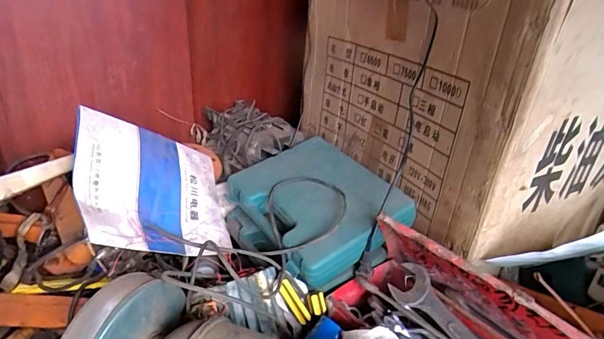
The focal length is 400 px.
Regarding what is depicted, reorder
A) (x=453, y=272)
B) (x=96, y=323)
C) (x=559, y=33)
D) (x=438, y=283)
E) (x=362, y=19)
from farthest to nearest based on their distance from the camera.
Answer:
1. (x=362, y=19)
2. (x=438, y=283)
3. (x=453, y=272)
4. (x=559, y=33)
5. (x=96, y=323)

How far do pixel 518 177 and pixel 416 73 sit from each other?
21.2cm

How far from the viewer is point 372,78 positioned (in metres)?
0.71

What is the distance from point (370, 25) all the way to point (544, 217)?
463 millimetres

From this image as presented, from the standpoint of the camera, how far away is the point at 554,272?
1.968 ft

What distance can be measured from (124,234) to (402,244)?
1.306 ft

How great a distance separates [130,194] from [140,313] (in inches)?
8.59

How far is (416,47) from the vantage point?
0.60 m

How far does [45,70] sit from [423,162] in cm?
65.3

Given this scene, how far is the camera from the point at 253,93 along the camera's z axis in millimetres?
1084

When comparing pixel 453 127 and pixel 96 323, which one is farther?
pixel 453 127

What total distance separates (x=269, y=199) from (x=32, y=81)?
44.9cm

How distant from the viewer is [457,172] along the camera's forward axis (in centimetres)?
57.1

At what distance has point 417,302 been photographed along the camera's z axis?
55.2 cm

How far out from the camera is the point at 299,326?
545 mm

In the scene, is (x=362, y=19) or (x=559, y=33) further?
(x=362, y=19)

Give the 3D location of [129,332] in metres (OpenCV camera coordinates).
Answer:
(-0.174, 0.164, 0.399)

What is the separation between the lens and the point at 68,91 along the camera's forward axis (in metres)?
0.71

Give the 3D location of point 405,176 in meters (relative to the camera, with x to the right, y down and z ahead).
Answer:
(0.174, 0.012, 0.663)

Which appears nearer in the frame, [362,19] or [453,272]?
[453,272]

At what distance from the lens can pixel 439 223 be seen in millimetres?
611

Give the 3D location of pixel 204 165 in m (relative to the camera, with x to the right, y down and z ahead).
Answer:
(-0.185, -0.008, 0.752)

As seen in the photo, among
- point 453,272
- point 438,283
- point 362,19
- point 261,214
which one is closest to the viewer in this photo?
point 453,272
